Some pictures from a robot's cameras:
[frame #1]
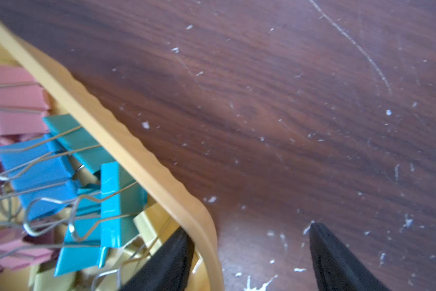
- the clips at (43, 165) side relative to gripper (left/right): Left
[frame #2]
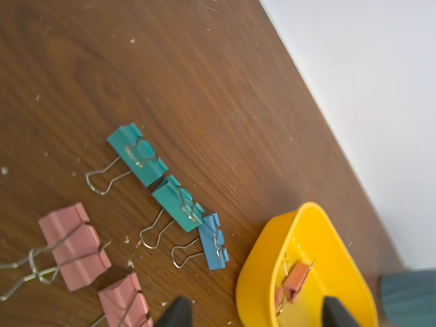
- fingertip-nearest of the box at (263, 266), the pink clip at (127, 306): The pink clip
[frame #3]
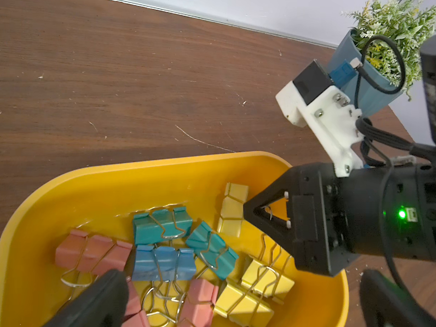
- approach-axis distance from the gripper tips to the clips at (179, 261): 0.086 meters
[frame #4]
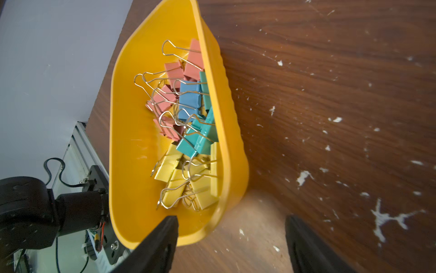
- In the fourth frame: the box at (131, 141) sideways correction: 0.135 meters to the left
